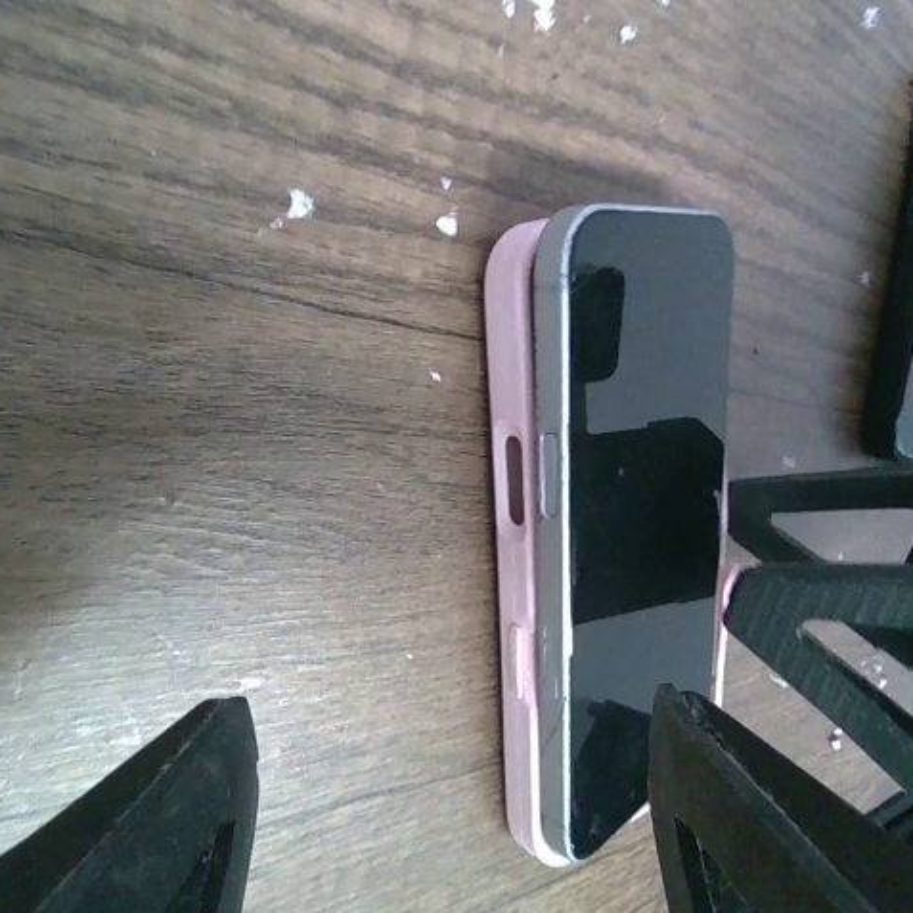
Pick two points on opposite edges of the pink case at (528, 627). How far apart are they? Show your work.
Actual size: about 14.1 cm
Edges: (513, 229), (537, 856)
Size in pixels = sqrt((537 - 513)^2 + (856 - 229)^2) = 627 px
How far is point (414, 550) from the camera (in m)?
0.156
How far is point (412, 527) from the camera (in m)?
0.155
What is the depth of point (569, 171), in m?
0.170
